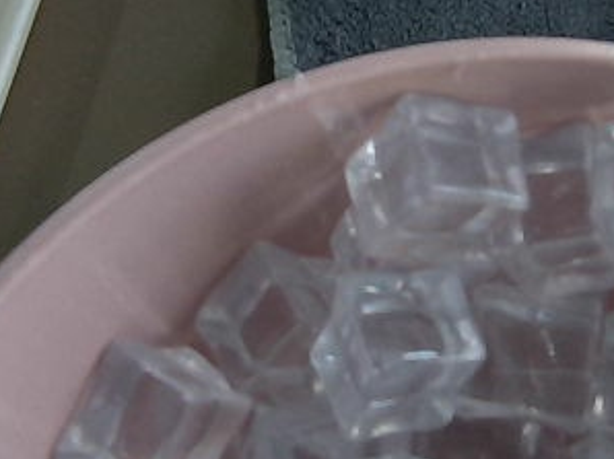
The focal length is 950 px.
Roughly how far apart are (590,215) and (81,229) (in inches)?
3.16

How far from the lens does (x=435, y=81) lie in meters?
0.15

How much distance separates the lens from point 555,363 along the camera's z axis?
0.539 feet

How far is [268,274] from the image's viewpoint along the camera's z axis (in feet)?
0.54

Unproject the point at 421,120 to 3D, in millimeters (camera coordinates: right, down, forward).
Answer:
(18, -17, 150)

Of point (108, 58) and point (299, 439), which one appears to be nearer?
point (299, 439)

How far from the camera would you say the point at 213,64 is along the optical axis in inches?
9.91

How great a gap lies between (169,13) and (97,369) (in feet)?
0.40

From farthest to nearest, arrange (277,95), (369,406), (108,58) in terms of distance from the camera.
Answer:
(108,58) → (369,406) → (277,95)

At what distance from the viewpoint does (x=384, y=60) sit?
0.469 feet

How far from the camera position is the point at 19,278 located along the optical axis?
13.8cm

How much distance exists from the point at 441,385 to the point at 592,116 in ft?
0.18

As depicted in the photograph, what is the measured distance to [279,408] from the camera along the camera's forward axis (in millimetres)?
168

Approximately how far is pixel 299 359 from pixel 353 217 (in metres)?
0.03

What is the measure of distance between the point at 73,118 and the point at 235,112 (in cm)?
11.7

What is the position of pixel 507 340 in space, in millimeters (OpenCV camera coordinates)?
(35, 19, 164)

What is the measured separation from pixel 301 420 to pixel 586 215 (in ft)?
0.20

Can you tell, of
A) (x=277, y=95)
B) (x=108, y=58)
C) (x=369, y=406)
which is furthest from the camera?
(x=108, y=58)

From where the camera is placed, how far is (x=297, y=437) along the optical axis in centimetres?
16.7

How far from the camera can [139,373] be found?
0.17 m

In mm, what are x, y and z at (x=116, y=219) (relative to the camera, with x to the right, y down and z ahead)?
(-28, -2, 144)

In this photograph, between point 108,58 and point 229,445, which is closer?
point 229,445

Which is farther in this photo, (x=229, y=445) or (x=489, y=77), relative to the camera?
(x=229, y=445)
